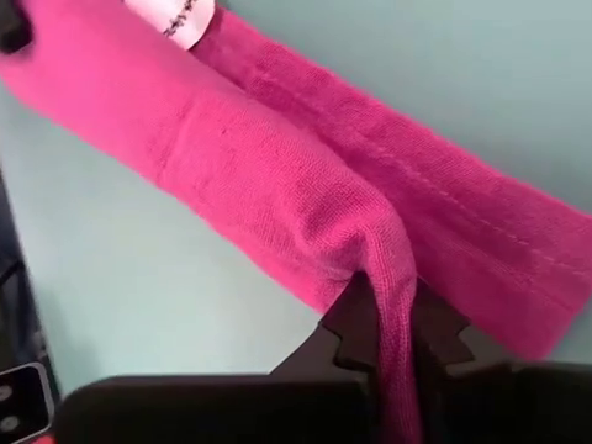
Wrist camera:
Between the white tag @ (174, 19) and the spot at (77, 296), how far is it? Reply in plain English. Around 18.0 centimetres, point to point.
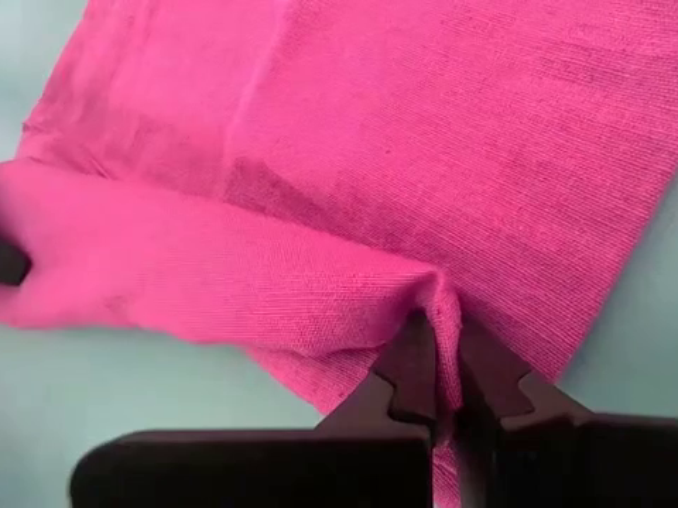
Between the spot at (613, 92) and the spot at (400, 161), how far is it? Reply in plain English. Around 5.9 centimetres, point to point.
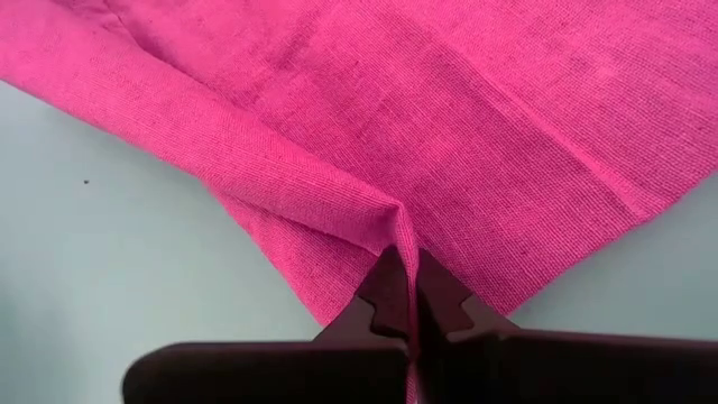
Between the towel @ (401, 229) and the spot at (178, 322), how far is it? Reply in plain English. Around 9.6 centimetres, point to point.
